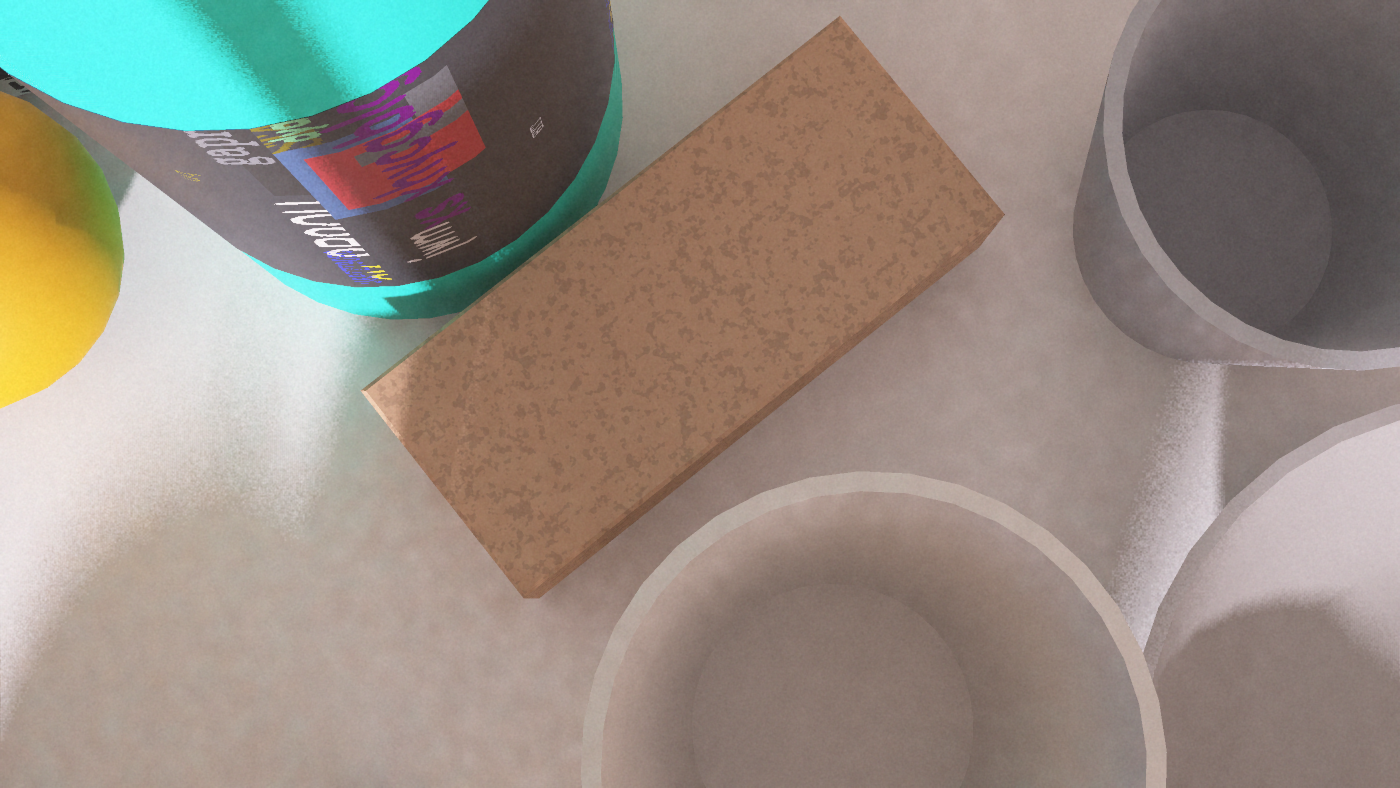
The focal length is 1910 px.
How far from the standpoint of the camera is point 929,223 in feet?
1.154

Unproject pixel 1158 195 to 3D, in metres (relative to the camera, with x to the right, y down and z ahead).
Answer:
(0.092, -0.040, 0.384)

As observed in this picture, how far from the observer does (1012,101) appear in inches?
15.35

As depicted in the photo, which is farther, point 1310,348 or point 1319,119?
point 1319,119

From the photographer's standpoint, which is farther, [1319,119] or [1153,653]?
[1319,119]

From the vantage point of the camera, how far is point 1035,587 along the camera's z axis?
0.303 m

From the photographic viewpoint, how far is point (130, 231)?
38.7 centimetres

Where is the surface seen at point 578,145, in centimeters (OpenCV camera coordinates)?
(-2.1, -4.3, 33.4)

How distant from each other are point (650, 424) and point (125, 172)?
0.126 meters

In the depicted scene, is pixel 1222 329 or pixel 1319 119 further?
pixel 1319 119

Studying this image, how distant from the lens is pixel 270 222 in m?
0.288

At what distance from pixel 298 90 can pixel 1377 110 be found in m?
0.219

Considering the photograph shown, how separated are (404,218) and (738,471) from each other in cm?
11.0

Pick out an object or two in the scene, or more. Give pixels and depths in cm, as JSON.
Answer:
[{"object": "box", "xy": [684, 309], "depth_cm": 35.0}]

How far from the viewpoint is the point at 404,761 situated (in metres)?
0.375

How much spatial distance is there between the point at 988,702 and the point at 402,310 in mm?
136

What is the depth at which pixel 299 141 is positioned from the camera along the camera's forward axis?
0.789ft

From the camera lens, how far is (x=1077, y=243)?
378mm
